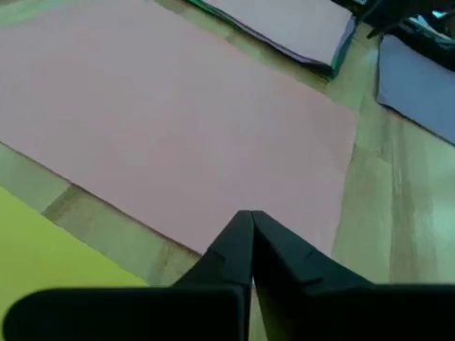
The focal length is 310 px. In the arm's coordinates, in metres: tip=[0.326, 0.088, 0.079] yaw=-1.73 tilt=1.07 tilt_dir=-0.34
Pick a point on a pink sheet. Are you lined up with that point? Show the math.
Pink sheet: at (124, 98)
Spot straight below the gripper: (199, 299)
Gap right in the image ≈ -0.071 m
Gap up in the image ≈ 0.144 m
Image right, in the arm's axes = (cos(yaw), sin(yaw)) = (cos(-1.73), sin(-1.73)) = (-0.159, -0.987)
Image up, in the arm's axes = (-sin(yaw), cos(yaw)) = (0.987, -0.159)
Move = gap right · image right + gap up · image up = -0.071 · (-0.159, -0.987) + 0.144 · (0.987, -0.159) = (0.153, 0.047) m
Goal = tip + move = (0.326, 0.088) + (0.153, 0.047) = (0.479, 0.135) m
Length of the move = √(0.153² + 0.047²) = 0.160 m
Lined up (within 0.02 m)? 0.160 ≥ 0.02, so no
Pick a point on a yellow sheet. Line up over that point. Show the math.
Yellow sheet: at (0, 255)
Spot straight below the gripper: (199, 299)
Gap right in the image ≈ -0.103 m
Gap up in the image ≈ 0.010 m
Image right, in the arm's axes = (cos(yaw), sin(yaw)) = (cos(-1.73), sin(-1.73)) = (-0.159, -0.987)
Image up, in the arm's axes = (-sin(yaw), cos(yaw)) = (0.987, -0.159)
Move = gap right · image right + gap up · image up = -0.103 · (-0.159, -0.987) + 0.010 · (0.987, -0.159) = (0.026, 0.100) m
Goal = tip + move = (0.326, 0.088) + (0.026, 0.100) = (0.352, 0.188) m
Length of the move = √(0.026² + 0.100²) = 0.103 m
Lined up already (within 0.02 m)? 0.103 ≥ 0.02, so no
